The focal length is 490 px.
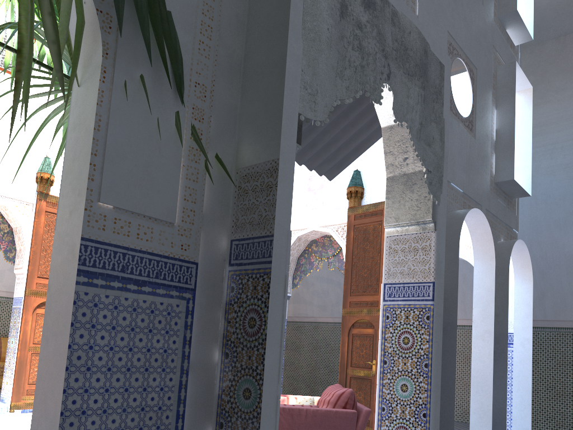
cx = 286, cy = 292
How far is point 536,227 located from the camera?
639 cm

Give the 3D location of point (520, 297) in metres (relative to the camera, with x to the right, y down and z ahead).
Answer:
(2.00, 0.04, 4.19)

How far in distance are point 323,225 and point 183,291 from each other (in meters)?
4.37

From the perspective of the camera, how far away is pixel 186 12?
159 centimetres

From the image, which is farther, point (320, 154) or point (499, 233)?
point (499, 233)

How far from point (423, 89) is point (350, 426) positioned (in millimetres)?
2160

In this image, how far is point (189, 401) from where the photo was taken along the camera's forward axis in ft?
5.23

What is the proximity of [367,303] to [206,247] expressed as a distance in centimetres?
367

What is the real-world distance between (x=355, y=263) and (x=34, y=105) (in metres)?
4.14

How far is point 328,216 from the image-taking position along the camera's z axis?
5730mm

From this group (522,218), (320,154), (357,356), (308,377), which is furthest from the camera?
(308,377)

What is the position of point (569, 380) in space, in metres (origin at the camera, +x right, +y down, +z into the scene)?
(3.42, 1.06, 5.93)

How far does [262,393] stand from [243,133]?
92 centimetres

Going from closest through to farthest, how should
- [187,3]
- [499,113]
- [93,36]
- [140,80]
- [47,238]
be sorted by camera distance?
1. [93,36]
2. [140,80]
3. [187,3]
4. [499,113]
5. [47,238]

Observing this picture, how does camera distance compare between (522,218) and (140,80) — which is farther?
(522,218)

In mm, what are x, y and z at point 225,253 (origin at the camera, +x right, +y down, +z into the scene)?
(-214, -136, 1728)

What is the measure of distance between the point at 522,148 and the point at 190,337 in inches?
150

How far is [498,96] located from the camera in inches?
156

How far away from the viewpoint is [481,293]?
3.45m

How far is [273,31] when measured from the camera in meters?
1.72

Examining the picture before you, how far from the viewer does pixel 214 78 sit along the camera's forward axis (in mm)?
1689

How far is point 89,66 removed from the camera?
126cm

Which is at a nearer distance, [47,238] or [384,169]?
[384,169]
